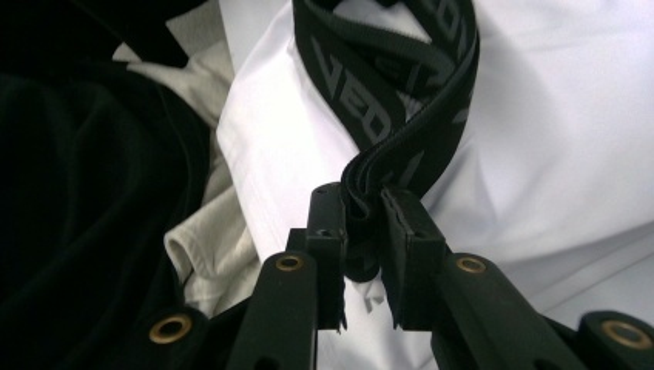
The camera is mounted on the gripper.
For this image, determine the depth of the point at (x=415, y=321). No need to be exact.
0.07m
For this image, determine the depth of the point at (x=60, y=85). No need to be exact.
0.30m
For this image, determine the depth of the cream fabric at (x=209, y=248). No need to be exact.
0.25m
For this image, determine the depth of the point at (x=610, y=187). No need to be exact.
0.12m
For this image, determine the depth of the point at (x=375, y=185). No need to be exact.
0.10m
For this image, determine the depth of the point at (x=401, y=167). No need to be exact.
0.10m
